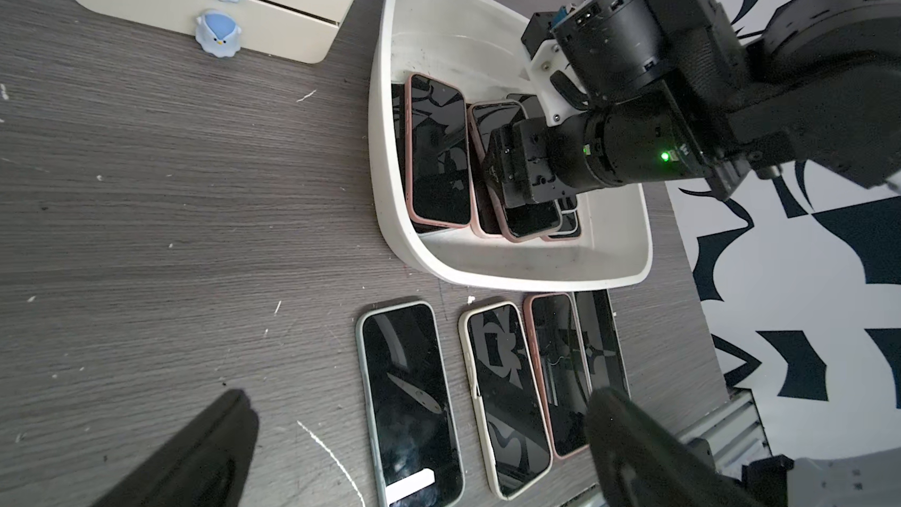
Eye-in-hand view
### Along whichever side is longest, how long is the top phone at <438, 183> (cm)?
Lengthwise, the top phone at <438, 183> comes in at around 15.0 cm.

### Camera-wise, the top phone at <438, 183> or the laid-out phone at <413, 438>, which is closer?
The nearer to the camera, of the top phone at <438, 183> and the laid-out phone at <413, 438>, is the laid-out phone.

